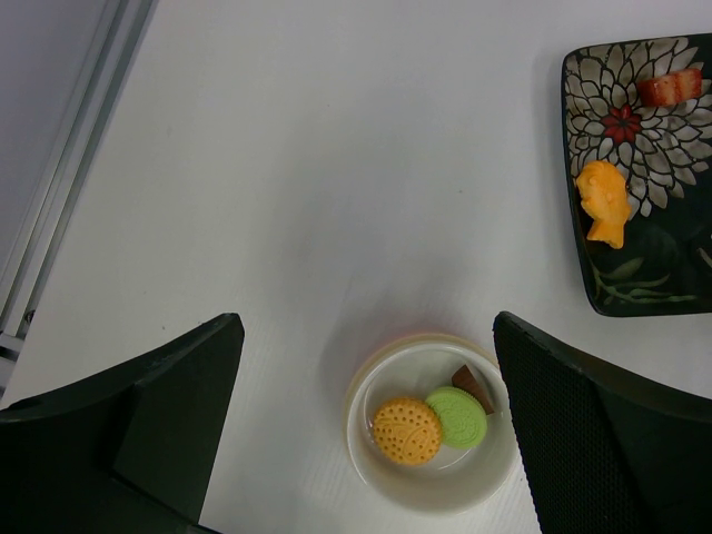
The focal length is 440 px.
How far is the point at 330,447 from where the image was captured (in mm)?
321

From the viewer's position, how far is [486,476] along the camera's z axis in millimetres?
275

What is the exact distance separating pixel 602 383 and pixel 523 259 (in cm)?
25.1

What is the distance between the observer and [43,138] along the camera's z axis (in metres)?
0.335

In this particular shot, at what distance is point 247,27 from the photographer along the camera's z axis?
1.087 feet

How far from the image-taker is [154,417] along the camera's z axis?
0.301 feet

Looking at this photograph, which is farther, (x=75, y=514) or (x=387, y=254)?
(x=387, y=254)

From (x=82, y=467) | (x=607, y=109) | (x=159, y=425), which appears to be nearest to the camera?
(x=82, y=467)

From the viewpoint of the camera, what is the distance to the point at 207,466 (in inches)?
4.74

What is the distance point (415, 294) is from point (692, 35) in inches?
10.51

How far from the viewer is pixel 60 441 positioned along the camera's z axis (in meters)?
0.065

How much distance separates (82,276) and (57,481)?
0.310m

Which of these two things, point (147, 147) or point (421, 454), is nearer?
point (421, 454)

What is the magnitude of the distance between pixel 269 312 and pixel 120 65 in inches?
8.93

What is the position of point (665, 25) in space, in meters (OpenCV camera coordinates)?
(0.231, -0.185, 0.327)

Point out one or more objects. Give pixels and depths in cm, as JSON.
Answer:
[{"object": "orange biscuit", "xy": [407, 431], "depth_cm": 28.6}, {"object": "lunch box", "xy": [429, 497], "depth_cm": 27.6}, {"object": "green biscuit", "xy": [458, 417], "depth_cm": 28.3}]

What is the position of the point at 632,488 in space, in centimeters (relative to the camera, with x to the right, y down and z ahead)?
(4.4, 3.6, 7.0)

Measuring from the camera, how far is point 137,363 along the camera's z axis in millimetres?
100
